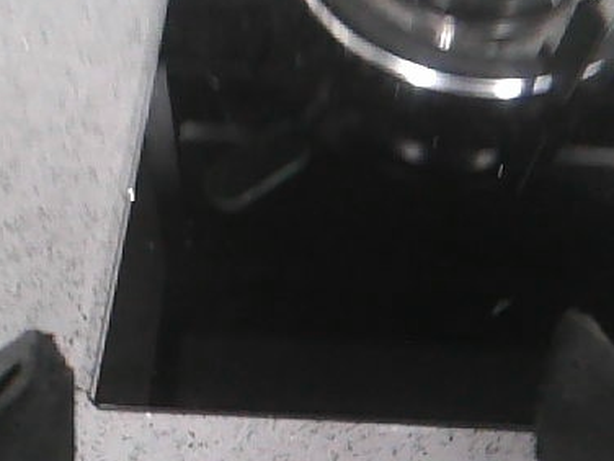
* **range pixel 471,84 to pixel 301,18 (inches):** 3
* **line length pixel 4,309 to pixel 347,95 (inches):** 7
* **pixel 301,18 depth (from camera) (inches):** 15
